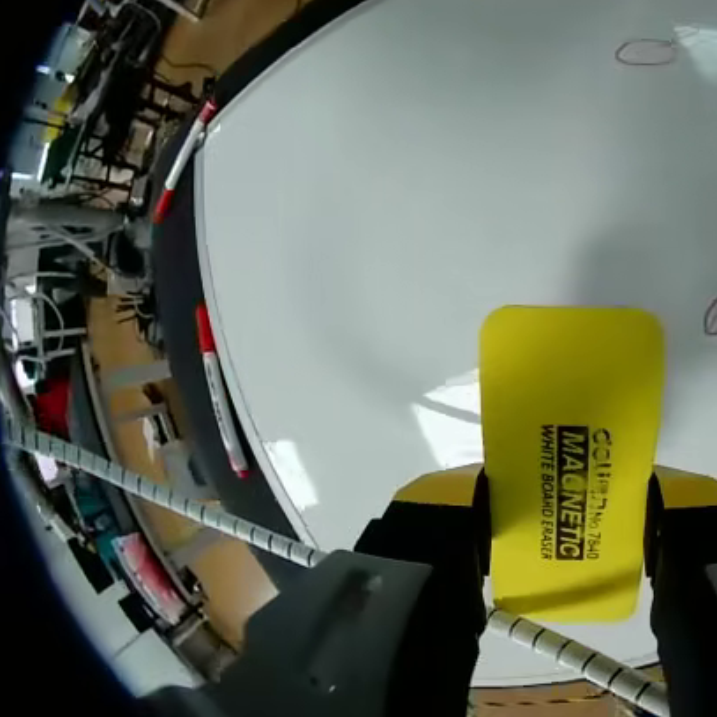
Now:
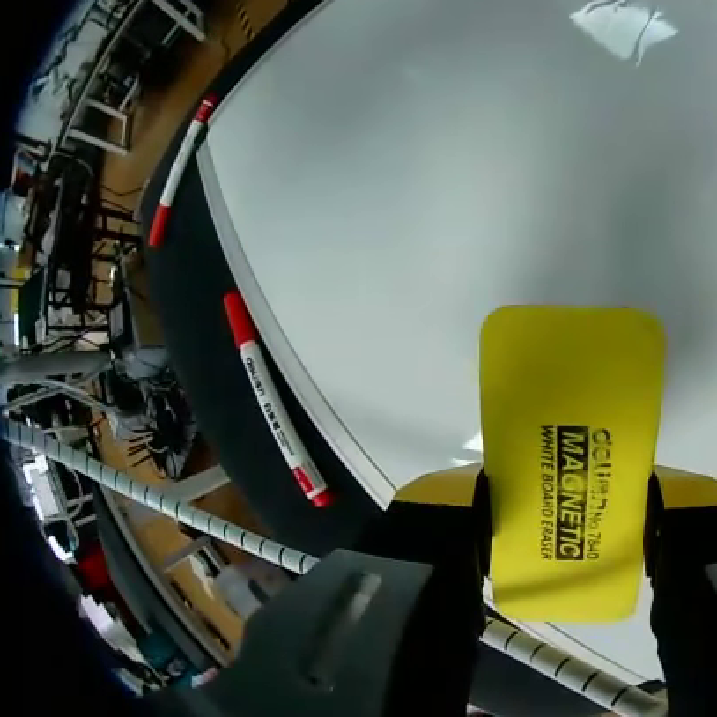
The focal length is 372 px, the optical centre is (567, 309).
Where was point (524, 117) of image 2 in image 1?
[404, 275]
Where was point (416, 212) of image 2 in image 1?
[316, 327]
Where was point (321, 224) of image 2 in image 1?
[260, 298]
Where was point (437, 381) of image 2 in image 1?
[314, 447]
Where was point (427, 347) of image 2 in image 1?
[311, 424]
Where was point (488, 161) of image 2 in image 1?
[368, 308]
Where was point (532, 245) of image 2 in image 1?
[383, 392]
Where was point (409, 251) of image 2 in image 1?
[308, 354]
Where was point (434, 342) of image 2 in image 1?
[315, 423]
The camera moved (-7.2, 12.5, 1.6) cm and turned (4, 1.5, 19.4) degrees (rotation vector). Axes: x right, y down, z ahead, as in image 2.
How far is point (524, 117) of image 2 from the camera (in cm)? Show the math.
Match in image 1: (404, 275)
Lens distortion: too large to triangulate
Depth ≈ 17.3 cm
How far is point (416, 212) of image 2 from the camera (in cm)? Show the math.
Match in image 1: (316, 327)
Lens distortion: too large to triangulate
Depth ≈ 17.1 cm
